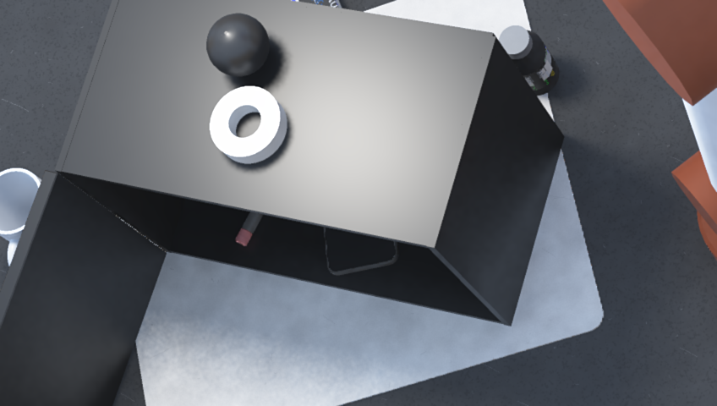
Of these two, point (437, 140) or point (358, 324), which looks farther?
point (358, 324)

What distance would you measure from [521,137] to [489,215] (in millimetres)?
88

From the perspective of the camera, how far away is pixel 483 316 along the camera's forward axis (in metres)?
2.06

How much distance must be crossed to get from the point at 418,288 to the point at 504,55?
29.5cm

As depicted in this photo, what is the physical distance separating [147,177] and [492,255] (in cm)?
32.3

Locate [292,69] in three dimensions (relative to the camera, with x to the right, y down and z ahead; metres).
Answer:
(-0.059, -0.120, 1.930)

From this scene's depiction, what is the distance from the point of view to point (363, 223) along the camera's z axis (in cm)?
185.9

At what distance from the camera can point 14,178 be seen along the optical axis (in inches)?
85.87

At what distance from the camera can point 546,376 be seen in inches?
80.02

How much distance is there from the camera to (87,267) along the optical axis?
2.06 meters

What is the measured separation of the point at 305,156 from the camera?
1.90 metres

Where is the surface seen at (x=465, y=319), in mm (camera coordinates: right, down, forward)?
(103, 112, 2075)

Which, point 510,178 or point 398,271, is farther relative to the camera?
point 398,271

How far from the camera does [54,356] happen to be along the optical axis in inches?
80.35

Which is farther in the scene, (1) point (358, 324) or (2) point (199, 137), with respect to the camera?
(1) point (358, 324)

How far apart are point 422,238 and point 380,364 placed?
0.28 m

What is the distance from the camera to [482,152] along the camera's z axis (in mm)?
1896

